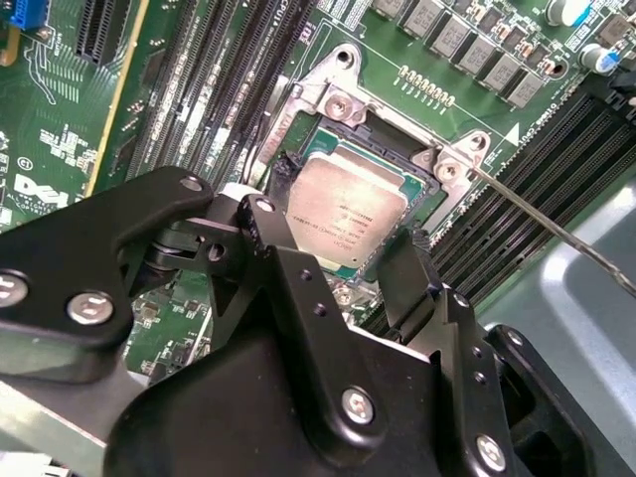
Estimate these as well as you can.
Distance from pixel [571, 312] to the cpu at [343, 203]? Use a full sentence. The 3D distance between the cpu at [343, 203] and pixel [571, 312] comes to 101 mm.
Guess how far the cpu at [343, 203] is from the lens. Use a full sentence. The camera is separated from the cpu at [343, 203] by 145 mm.
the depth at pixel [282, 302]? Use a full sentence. The photo places pixel [282, 302] at a depth of 80 mm.
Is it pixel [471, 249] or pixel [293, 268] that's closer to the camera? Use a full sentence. Of pixel [471, 249] and pixel [293, 268], the camera is closer to pixel [293, 268].
